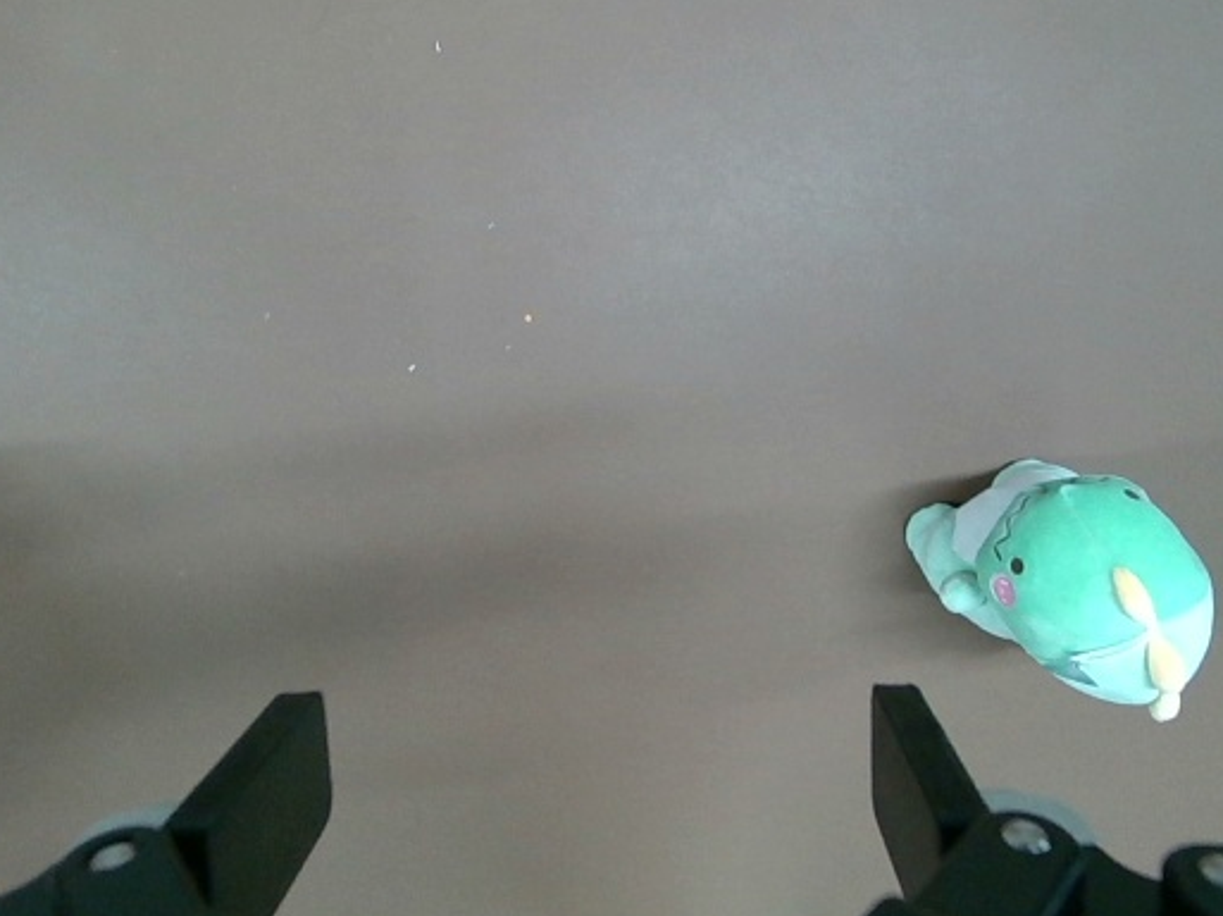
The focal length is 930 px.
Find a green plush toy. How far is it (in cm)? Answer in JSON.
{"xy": [1062, 561], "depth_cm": 43.4}
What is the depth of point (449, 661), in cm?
60.9
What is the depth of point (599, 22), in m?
0.573
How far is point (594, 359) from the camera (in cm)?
59.4
